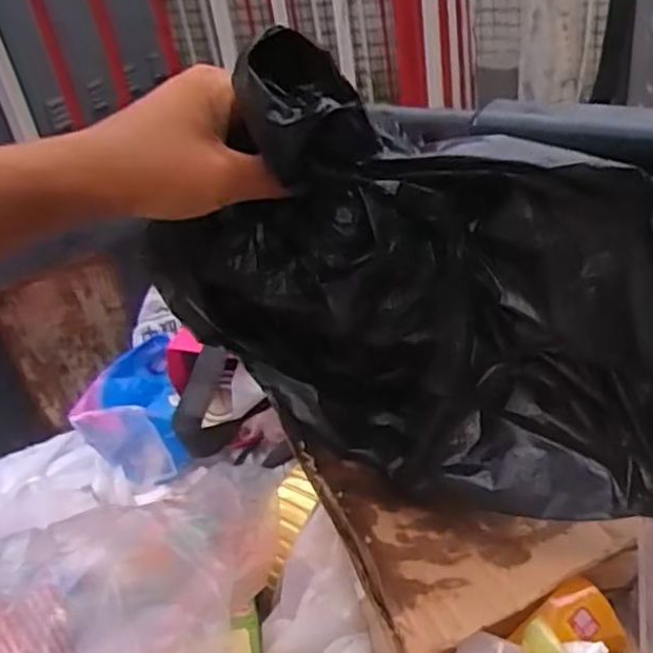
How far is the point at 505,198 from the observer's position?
1.130 feet

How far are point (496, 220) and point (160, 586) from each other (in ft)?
0.896

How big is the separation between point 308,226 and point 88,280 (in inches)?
18.89

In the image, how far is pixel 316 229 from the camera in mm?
366

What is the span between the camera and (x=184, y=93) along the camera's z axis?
1.122ft

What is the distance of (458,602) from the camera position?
37.5 centimetres

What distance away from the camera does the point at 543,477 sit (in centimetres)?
38.5

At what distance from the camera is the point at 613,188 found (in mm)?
321

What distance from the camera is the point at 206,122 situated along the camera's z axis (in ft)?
1.135

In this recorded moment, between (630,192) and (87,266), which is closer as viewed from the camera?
(630,192)

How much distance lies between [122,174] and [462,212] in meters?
0.155

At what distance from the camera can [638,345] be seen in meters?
0.347

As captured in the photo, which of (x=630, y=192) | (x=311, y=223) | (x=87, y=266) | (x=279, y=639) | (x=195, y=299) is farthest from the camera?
(x=87, y=266)

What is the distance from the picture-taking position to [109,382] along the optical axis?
715mm

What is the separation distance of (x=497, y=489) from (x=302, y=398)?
134 mm

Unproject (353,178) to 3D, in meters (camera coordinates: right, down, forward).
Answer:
(0.016, -0.068, 0.341)

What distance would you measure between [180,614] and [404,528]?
134mm

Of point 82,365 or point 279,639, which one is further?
point 82,365

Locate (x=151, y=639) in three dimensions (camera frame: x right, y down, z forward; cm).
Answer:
(-8.9, 16.6, 37.6)

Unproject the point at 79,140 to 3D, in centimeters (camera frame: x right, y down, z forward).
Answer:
(-9.9, -7.6, 33.3)

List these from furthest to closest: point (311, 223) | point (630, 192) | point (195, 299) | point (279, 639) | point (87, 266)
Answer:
point (87, 266), point (279, 639), point (195, 299), point (311, 223), point (630, 192)

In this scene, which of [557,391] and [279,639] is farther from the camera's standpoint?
[279,639]

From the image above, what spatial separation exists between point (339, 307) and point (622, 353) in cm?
15.2
